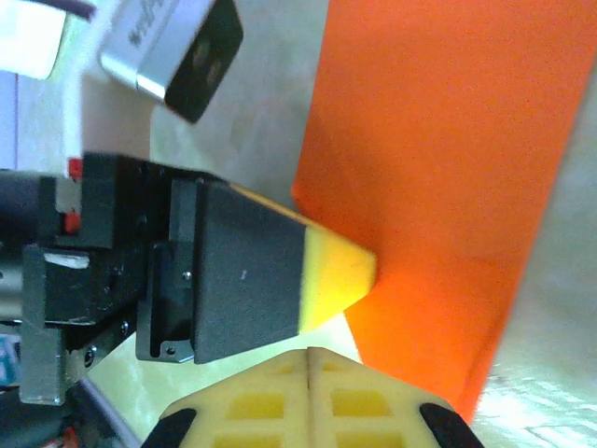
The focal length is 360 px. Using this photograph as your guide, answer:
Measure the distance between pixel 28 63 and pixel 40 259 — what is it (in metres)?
0.387

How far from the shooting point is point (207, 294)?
0.376 ft

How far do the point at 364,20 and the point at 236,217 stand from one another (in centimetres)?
9.6

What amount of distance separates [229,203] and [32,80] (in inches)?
18.31

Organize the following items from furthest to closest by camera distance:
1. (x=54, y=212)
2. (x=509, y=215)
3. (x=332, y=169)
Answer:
(x=332, y=169), (x=509, y=215), (x=54, y=212)

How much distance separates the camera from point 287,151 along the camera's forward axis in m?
0.172

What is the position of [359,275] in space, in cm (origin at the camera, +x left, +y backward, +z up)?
(-2.1, -13.2, -1.9)

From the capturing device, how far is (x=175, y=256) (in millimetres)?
119

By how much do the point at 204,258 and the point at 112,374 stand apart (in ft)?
0.887

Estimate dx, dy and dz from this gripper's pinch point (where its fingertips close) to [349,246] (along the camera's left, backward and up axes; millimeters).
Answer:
(-15, -33, 29)

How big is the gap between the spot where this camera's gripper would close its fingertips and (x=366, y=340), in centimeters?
6.2

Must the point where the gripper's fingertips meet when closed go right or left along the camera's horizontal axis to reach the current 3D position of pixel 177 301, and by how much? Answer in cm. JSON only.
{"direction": "left", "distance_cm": 4.4}

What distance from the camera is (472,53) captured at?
119mm

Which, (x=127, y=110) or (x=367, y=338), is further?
(x=367, y=338)

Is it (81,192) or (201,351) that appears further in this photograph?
(201,351)

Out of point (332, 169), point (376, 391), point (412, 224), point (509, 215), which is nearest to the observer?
point (376, 391)

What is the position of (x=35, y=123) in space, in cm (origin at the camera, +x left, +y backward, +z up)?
(31.4, -42.5, 11.9)

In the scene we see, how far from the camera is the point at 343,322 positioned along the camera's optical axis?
6.13 inches

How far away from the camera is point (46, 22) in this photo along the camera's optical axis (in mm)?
339

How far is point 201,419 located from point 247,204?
6.5 cm

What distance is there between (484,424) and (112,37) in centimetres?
17.2

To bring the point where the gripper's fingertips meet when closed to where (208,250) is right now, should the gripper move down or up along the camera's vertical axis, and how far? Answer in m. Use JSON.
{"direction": "up", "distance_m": 0.028}

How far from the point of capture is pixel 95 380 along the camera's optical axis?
34.1 cm

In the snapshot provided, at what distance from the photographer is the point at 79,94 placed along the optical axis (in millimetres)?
107

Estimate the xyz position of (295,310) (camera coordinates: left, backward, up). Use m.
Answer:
(0.002, -0.116, -0.027)

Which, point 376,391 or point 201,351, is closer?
point 376,391

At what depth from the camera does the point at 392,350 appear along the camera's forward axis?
141 millimetres
